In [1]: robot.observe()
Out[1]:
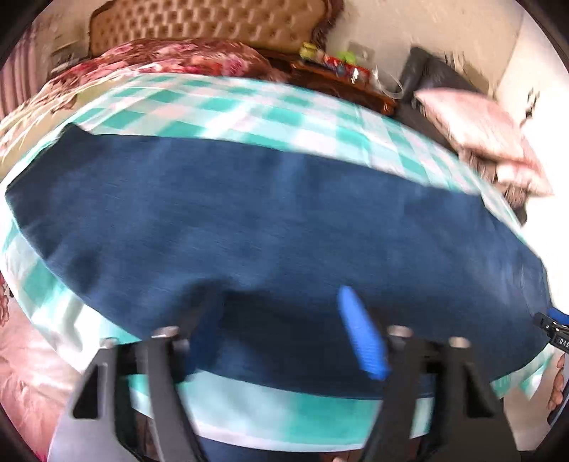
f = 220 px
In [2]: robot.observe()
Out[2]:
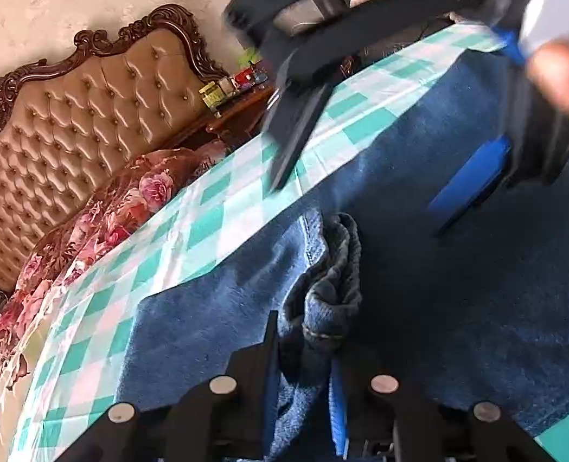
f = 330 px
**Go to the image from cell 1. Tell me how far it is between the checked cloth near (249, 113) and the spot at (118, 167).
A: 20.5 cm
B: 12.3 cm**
A

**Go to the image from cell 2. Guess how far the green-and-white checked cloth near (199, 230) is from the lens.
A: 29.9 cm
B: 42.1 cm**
B

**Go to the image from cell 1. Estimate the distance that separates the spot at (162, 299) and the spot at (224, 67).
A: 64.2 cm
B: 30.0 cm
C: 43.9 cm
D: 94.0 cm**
D

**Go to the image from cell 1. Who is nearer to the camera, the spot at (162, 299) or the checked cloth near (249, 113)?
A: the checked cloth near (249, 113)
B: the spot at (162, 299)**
B

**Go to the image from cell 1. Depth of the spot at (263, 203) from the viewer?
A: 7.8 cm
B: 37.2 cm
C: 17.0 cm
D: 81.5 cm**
C

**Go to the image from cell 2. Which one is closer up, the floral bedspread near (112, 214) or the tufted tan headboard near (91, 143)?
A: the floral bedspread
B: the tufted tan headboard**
A

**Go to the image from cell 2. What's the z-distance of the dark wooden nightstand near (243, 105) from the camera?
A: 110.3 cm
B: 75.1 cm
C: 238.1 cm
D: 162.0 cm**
A

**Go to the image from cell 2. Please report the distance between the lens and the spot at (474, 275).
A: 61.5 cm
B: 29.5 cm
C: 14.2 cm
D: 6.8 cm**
C

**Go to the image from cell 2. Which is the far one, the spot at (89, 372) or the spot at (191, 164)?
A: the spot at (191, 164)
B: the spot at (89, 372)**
A

